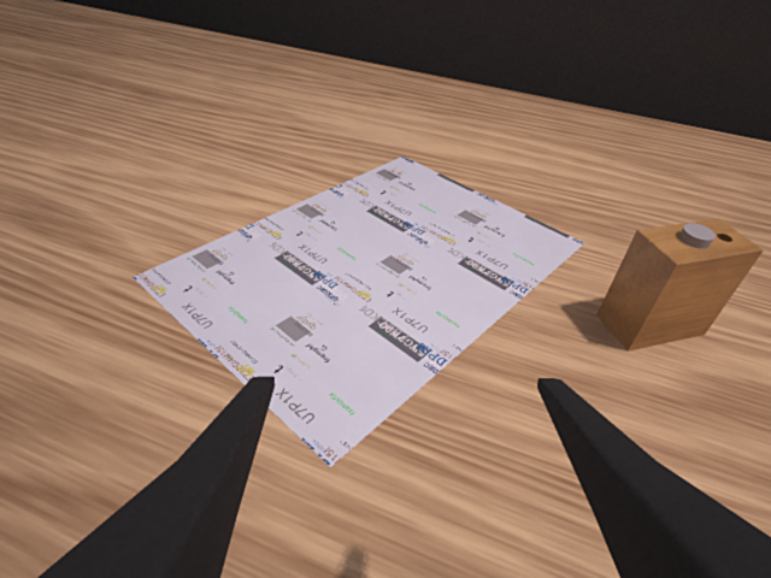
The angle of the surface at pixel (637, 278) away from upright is 0°.
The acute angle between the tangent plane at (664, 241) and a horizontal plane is 0°.
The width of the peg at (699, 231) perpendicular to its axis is 1.8cm.
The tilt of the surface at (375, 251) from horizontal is 0°.
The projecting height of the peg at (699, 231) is 0.6cm.
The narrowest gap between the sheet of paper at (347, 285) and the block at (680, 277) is 4.8cm.
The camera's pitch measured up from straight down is 49°.
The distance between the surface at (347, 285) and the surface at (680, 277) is 21.6cm.
